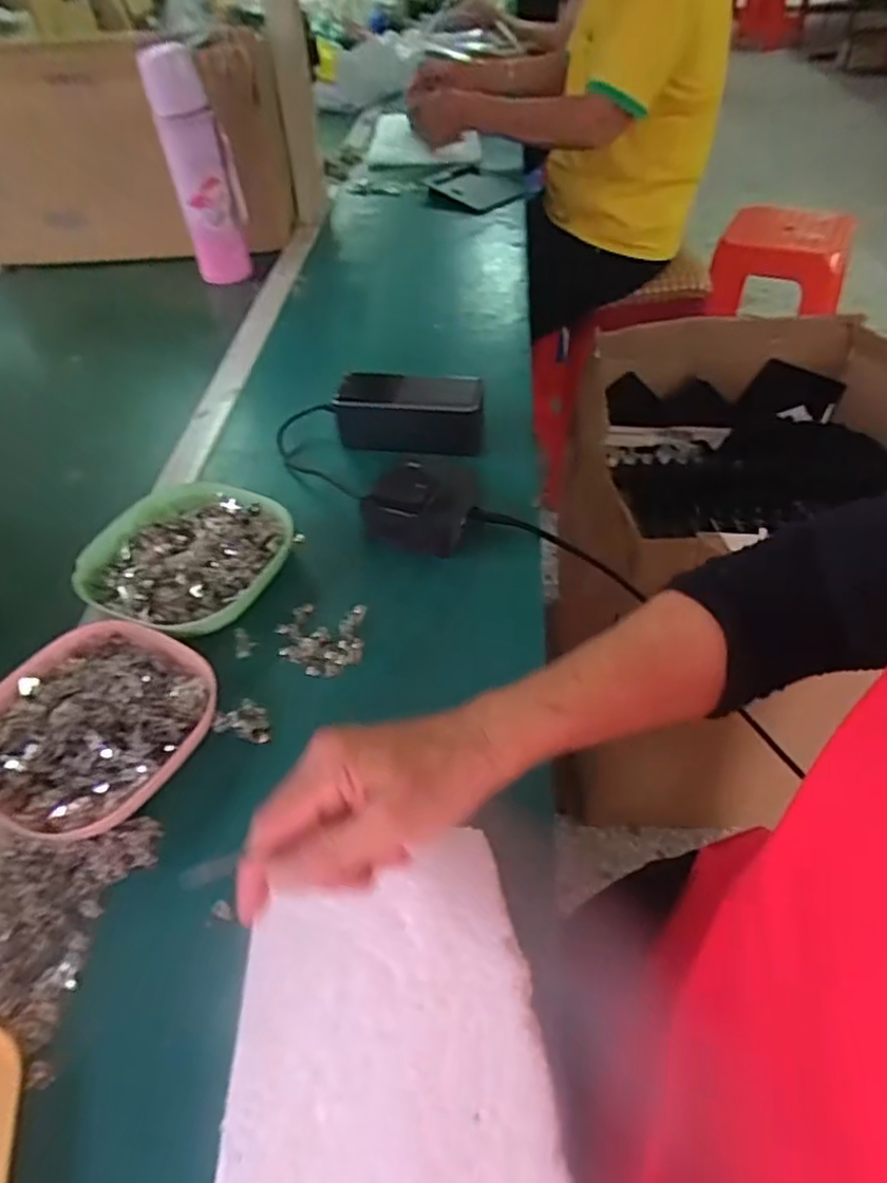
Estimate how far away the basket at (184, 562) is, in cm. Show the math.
Endpoints: (76, 559), (287, 558)
Real span ≈ 16.0 cm
Apparent span = √((287 - 76)² + (559 - 558)²) = 211 px
Focal length ≈ 700 px
Depth = focal length × real span / apparent span = 700 × 16.0 / 211 = 53.1 cm
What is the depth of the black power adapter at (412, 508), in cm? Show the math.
Endpoints: (360, 502), (477, 502)
Real span ≈ 9.3 cm
Apparent span = 477 - 360 = 117 px
Depth = focal length × real span / apparent span = 700 × 9.3 / 117 = 55.6 cm
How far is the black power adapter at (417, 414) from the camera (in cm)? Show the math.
Endpoints: (332, 409), (483, 415)
Real span ≈ 13.9 cm
Apparent span = √((483 - 332)² + (415 - 409)²) = 151 px
Depth = focal length × real span / apparent span = 700 × 13.9 / 151 = 64.4 cm
